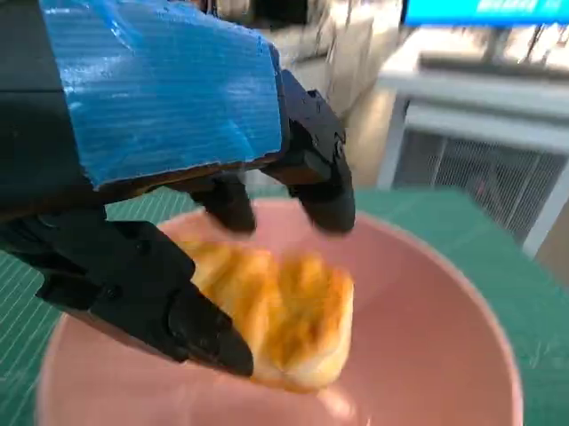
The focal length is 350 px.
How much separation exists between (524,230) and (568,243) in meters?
0.738

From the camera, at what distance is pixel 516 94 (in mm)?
823

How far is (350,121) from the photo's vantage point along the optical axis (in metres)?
2.904

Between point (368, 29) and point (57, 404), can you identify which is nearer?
point (57, 404)

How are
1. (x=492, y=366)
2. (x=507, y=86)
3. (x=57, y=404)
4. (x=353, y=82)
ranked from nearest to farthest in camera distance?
(x=57, y=404), (x=492, y=366), (x=507, y=86), (x=353, y=82)

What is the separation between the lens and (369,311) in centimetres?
23.0

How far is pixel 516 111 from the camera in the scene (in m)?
0.843

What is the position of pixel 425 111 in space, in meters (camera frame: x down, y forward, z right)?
(-0.279, 0.930, 0.381)

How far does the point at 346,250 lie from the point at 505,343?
106mm

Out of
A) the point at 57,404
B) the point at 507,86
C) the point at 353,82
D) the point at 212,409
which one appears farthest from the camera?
the point at 353,82

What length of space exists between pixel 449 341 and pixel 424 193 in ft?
1.014

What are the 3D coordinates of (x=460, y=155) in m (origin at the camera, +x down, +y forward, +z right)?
(-0.210, 1.222, 0.623)

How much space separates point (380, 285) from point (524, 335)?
0.141m

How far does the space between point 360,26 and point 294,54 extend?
1400mm

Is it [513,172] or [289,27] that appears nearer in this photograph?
[513,172]

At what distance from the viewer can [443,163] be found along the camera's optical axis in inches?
49.42

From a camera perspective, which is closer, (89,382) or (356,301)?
(89,382)

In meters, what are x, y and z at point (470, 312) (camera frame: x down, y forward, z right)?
(0.051, 0.179, 0.097)

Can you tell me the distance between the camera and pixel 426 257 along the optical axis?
0.207 metres

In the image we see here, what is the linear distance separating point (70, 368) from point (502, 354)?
181 mm

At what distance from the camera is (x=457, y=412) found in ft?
0.520

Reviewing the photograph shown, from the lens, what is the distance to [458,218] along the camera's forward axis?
412 mm

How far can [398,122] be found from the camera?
118.1 centimetres
